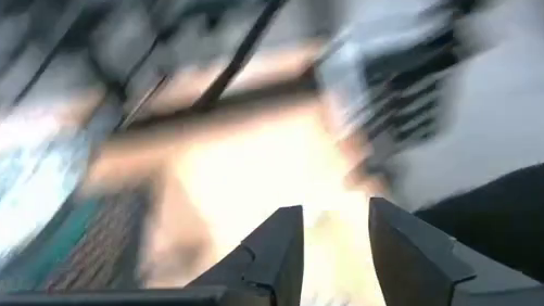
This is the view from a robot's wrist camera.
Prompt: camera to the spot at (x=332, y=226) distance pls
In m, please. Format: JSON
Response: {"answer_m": 0.449}

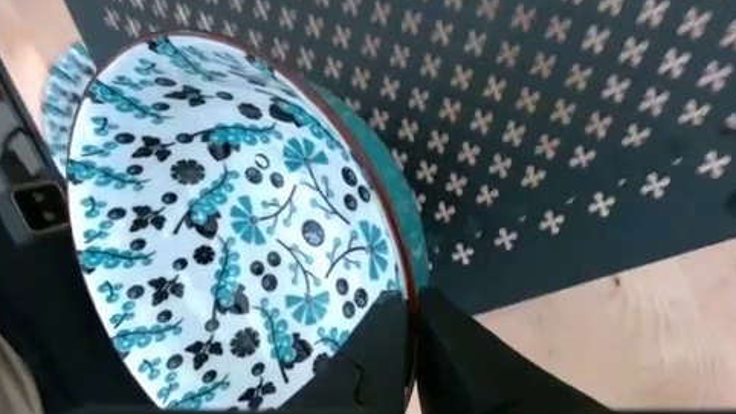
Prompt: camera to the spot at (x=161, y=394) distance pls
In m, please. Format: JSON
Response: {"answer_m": 0.154}

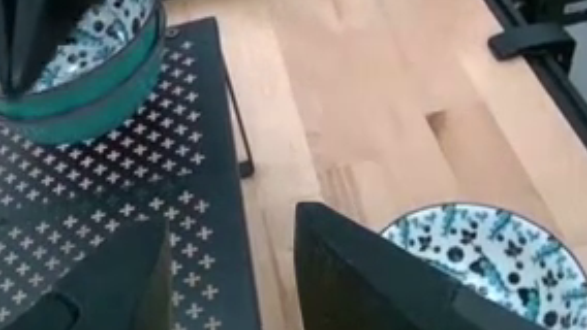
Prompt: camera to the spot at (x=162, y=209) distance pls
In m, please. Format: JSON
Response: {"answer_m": 0.343}

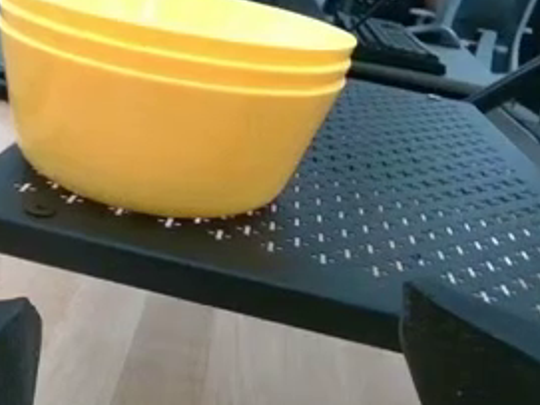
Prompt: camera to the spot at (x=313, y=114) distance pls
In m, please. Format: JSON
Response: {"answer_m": 0.214}

